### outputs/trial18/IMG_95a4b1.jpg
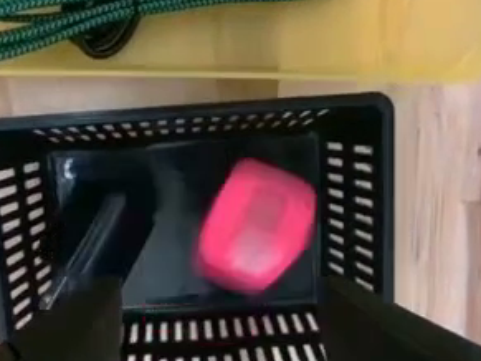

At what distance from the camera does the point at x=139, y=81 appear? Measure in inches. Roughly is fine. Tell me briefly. The depth of the point at x=139, y=81 is 10 inches.
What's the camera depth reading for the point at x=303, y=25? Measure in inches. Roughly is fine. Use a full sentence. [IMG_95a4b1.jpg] The z-distance from the camera to the point at x=303, y=25 is 10 inches.
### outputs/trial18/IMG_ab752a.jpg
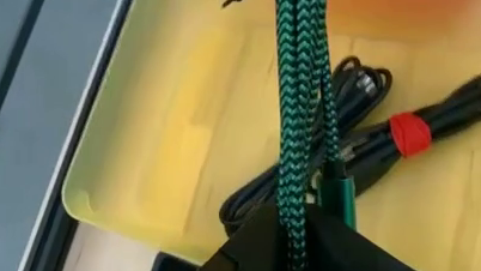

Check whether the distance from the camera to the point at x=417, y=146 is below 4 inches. no
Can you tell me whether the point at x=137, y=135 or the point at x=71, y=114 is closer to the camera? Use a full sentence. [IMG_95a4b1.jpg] Of the point at x=137, y=135 and the point at x=71, y=114, the one in front from the camera's view is the point at x=71, y=114.
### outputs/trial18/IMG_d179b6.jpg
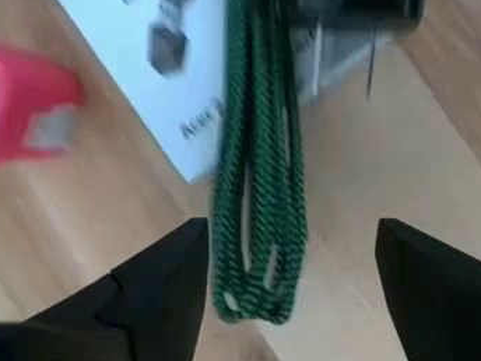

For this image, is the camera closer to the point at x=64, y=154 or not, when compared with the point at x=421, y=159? no
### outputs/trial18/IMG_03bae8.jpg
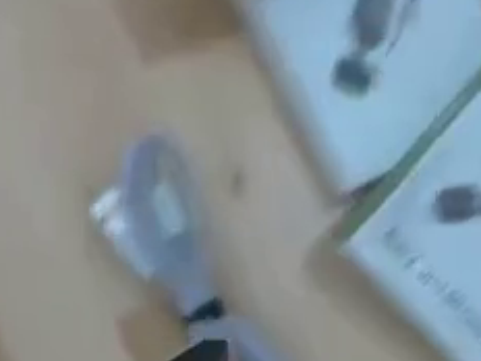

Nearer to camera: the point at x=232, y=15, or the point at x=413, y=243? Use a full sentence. Of the two, the point at x=232, y=15 and the point at x=413, y=243, the one nearest the camera is the point at x=413, y=243.
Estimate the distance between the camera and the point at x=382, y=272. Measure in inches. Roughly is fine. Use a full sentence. From the look of it, the point at x=382, y=272 is 8 inches from the camera.
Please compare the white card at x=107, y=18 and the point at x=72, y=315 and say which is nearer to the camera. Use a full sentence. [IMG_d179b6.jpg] Of the white card at x=107, y=18 and the point at x=72, y=315, the one in front from the camera's view is the point at x=72, y=315.
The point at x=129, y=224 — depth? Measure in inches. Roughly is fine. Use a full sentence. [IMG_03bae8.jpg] From the look of it, the point at x=129, y=224 is 8 inches from the camera.
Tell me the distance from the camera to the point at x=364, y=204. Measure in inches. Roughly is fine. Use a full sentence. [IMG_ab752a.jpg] Measured from the camera, the point at x=364, y=204 is 10 inches away.
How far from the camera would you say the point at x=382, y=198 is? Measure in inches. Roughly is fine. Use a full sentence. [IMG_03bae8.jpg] Along the camera's viewing axis, the point at x=382, y=198 is 8 inches out.
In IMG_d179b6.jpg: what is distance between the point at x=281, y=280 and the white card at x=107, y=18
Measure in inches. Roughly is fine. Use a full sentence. The distance separating the point at x=281, y=280 and the white card at x=107, y=18 is roughly 4 inches.
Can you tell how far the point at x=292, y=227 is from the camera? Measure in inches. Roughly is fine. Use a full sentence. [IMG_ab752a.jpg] The range from the camera to the point at x=292, y=227 is 4 inches.
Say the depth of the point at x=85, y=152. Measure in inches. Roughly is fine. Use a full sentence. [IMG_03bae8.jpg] Measured from the camera, the point at x=85, y=152 is 9 inches away.
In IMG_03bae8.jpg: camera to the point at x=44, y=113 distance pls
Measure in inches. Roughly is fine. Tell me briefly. The point at x=44, y=113 is at a depth of 9 inches.
